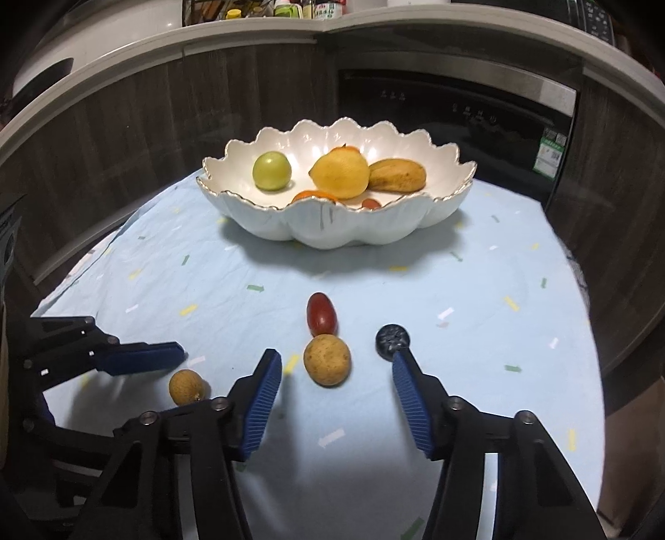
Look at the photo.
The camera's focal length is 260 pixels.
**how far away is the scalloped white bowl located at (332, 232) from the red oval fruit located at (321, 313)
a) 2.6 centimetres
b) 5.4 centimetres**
b) 5.4 centimetres

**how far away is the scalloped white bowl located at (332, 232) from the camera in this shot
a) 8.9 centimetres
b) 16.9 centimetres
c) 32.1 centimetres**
b) 16.9 centimetres

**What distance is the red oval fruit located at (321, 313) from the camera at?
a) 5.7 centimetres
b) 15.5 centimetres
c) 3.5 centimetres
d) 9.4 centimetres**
b) 15.5 centimetres

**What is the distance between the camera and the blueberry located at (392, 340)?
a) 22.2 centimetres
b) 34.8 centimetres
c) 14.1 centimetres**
c) 14.1 centimetres

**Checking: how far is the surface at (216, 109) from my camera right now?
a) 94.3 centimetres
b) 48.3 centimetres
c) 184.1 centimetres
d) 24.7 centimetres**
b) 48.3 centimetres

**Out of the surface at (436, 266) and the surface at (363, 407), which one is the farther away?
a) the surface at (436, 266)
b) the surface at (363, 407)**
a) the surface at (436, 266)

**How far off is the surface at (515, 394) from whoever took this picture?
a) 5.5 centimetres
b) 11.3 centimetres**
b) 11.3 centimetres

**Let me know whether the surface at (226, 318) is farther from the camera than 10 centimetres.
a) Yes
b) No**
a) Yes

